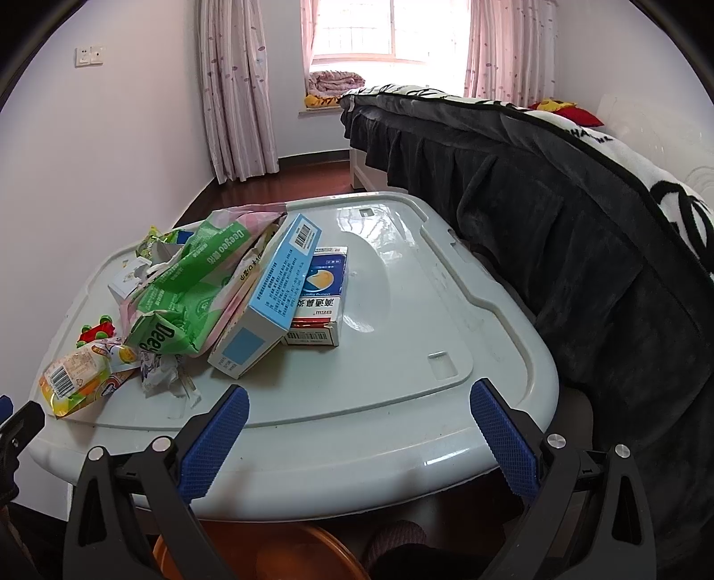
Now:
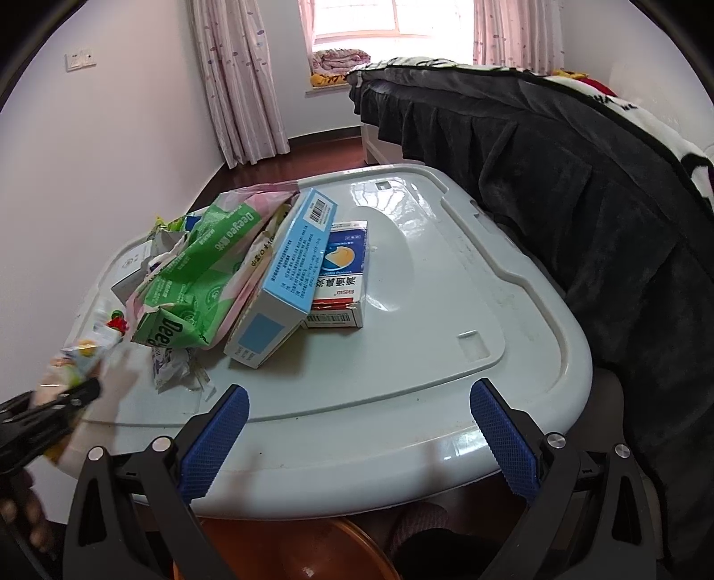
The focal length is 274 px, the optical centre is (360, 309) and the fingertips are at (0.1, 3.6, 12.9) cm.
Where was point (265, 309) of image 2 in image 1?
[249, 324]
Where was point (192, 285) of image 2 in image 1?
[183, 296]
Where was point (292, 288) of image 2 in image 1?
[275, 307]
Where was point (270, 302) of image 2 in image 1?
[254, 318]
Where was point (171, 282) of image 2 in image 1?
[163, 291]
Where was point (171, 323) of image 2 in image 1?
[164, 328]
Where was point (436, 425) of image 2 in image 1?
[406, 436]
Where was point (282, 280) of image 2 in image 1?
[267, 299]
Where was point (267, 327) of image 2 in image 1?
[249, 340]
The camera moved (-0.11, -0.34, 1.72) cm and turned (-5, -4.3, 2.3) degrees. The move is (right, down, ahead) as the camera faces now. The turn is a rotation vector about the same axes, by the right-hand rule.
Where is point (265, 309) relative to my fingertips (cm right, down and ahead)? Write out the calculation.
Match in image 1: (249, 324)
Lens distortion: too large to triangulate
Estimated depth ≈ 15.0 cm
Right of the camera ≈ -5.4 cm
Down from the camera ≈ 0.0 cm
Offset = (right, down, depth) - fingertips = (-5.4, 0.0, 15.0) - (0.1, 3.6, 12.9) = (-5.5, -3.6, 2.1) cm
If I closed now, would that point be between the fingertips? no
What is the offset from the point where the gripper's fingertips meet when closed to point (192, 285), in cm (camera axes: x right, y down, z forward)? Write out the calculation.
Match in image 1: (183, 296)
Lens distortion: too large to triangulate
Estimated depth ≈ 19.9 cm
Right of the camera ≈ -14.2 cm
Down from the camera ≈ -2.0 cm
Offset = (right, down, depth) - fingertips = (-14.2, -2.0, 19.9) - (0.1, 3.6, 12.9) = (-14.3, -5.6, 7.0) cm
If I closed now, would that point be between the fingertips? no
